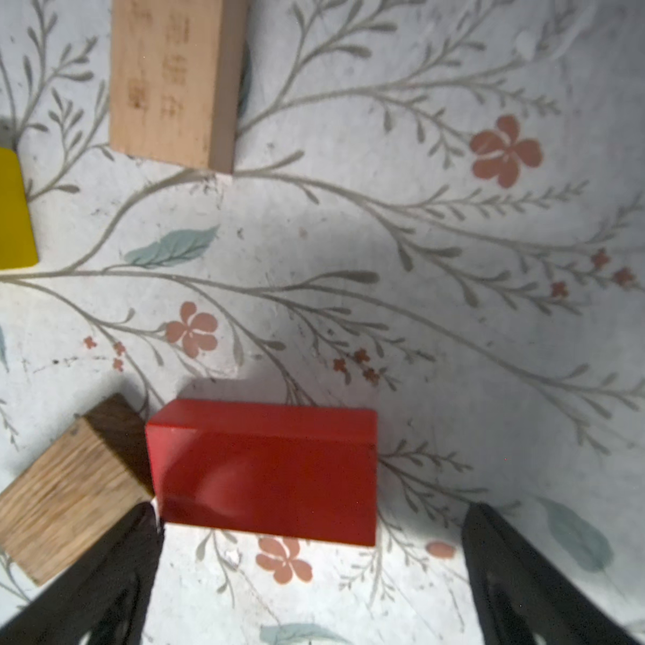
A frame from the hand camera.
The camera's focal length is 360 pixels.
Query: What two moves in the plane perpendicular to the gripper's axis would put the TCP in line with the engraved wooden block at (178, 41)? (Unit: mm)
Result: The gripper should go 29 millimeters left and 102 millimeters up.
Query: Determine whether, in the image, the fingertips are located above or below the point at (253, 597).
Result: The fingertips appear above the point at (253, 597) in the image.
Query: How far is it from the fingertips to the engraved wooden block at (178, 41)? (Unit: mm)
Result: It measures 109 millimeters.
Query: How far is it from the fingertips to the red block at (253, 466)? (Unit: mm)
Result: It measures 23 millimeters.
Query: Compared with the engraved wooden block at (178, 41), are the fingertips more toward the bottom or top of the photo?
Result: The fingertips are closer to the bottom edge than the engraved wooden block at (178, 41).
